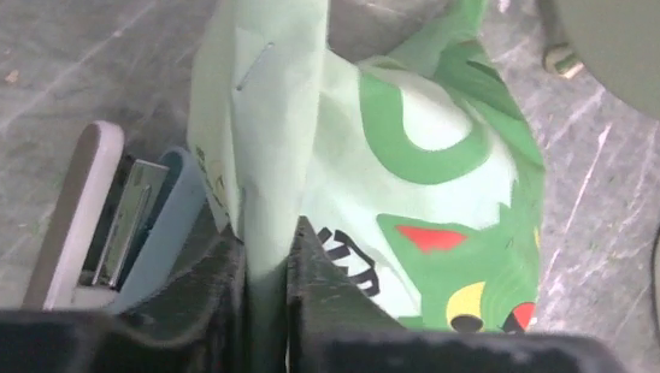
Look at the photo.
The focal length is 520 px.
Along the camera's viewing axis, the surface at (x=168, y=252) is 20.6 cm out.
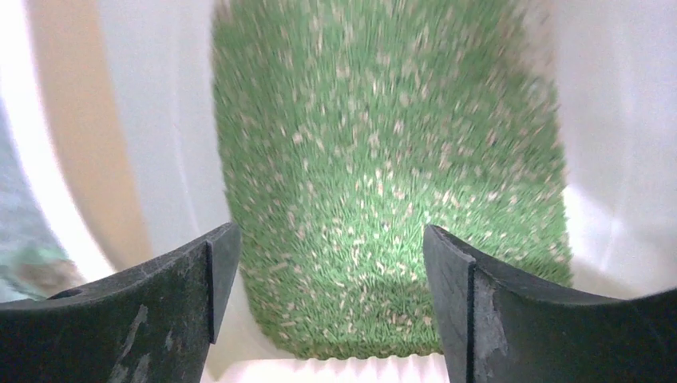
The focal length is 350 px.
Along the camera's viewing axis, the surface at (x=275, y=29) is 23.3 cm out.
